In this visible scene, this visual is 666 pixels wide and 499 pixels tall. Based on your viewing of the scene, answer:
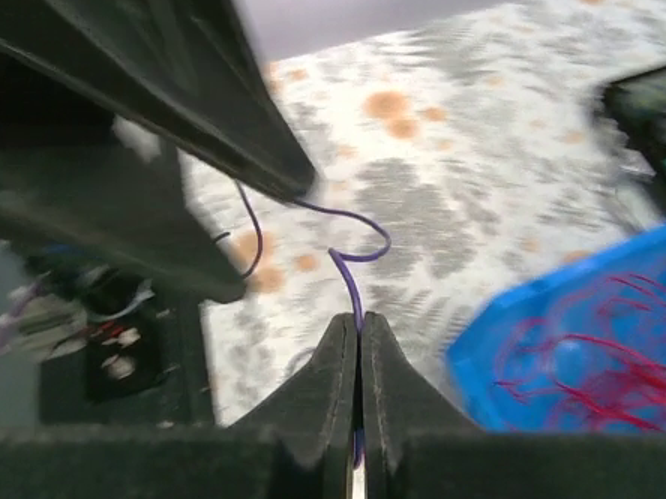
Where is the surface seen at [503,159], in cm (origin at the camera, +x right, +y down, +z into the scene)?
(17.2, -9.1, 58.6)

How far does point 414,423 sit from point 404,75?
2.092 feet

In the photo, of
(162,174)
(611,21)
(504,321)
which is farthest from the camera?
(611,21)

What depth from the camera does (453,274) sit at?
524mm

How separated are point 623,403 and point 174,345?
1.232 ft

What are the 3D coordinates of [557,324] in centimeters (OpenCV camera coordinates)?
(16.9, 5.6, 43.4)

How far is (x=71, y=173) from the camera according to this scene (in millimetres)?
163

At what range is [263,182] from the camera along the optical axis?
138 mm

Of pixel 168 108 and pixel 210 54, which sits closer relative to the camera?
pixel 168 108

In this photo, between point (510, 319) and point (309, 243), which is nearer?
point (510, 319)

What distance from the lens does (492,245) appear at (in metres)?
0.534

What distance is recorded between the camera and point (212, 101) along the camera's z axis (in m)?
0.141

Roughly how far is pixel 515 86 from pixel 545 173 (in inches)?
4.99

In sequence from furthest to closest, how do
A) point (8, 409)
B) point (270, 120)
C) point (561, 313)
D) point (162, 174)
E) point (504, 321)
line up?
point (8, 409)
point (561, 313)
point (504, 321)
point (162, 174)
point (270, 120)

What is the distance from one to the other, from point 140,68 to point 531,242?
18.02 inches

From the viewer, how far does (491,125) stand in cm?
61.3

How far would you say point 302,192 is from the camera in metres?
0.142

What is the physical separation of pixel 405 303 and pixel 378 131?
0.209 m

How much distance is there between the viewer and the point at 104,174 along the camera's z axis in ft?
0.556

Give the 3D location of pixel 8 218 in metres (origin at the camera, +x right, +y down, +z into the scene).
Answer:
(-0.080, -0.008, 0.149)

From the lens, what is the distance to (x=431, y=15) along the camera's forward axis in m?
0.771

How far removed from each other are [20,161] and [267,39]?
2.093 ft

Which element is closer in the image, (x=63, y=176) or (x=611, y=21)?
(x=63, y=176)
